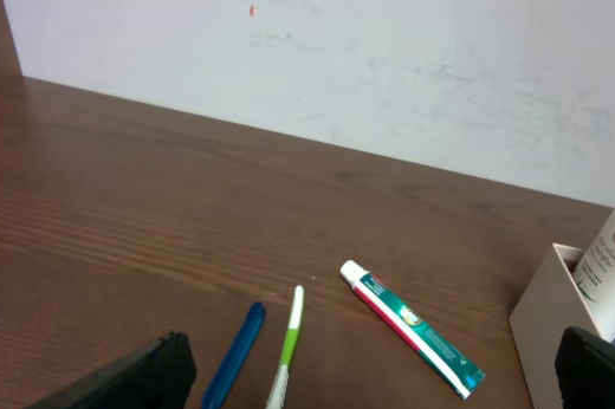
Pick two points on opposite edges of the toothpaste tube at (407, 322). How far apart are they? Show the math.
Physical size ≈ 14.5 cm
Edges: (346, 262), (475, 387)
Size in the image = √((475 - 346)² + (387 - 262)²) = 180 px
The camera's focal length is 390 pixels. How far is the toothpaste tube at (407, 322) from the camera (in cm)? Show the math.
Distance = focal length · physical size / size in the image = 390 · 14.5 / 180 = 31.4 cm
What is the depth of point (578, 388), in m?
0.073
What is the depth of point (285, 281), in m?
0.340
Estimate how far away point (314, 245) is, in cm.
39.2
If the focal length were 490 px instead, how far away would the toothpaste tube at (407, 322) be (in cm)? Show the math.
Distance = focal length · physical size / size in the image = 490 · 14.5 / 180 = 39.5 cm
